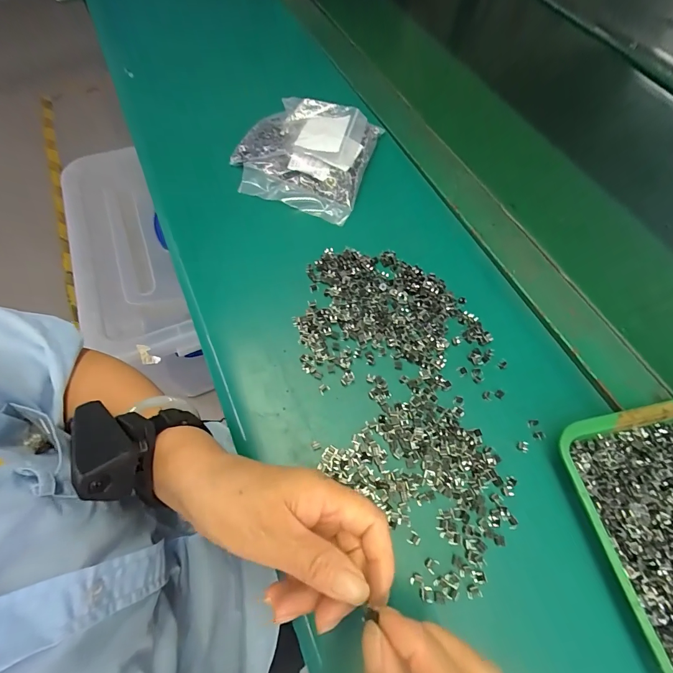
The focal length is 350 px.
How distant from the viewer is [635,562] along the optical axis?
0.237 meters

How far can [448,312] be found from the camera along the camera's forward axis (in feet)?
1.094

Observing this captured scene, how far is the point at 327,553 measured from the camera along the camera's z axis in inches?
7.26

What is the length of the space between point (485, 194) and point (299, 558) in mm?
398

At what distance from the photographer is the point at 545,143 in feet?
3.292

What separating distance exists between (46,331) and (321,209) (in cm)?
28.0

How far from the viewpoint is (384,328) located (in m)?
0.320

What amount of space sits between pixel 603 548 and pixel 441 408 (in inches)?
5.45

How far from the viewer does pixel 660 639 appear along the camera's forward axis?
0.220 m

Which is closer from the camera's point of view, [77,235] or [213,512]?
[213,512]

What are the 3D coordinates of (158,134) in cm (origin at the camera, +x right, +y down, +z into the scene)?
(-36.9, -42.1, 72.4)

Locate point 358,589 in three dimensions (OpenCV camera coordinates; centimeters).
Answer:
(1.1, 13.0, 17.9)

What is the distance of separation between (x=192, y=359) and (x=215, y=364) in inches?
19.56

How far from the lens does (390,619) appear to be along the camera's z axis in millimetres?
168

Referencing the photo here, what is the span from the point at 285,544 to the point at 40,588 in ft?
0.399

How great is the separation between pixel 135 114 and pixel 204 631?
34.40 inches

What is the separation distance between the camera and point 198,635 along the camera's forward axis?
1.076 ft

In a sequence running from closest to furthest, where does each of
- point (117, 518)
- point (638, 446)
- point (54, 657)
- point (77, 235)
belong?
1. point (54, 657)
2. point (117, 518)
3. point (638, 446)
4. point (77, 235)

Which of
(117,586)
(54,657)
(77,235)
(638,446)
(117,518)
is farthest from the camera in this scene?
(77,235)

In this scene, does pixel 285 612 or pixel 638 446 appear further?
pixel 638 446

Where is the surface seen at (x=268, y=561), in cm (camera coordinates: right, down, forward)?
(-3.6, 11.8, 18.3)

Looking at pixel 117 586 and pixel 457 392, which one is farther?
pixel 457 392

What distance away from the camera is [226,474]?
0.202 meters
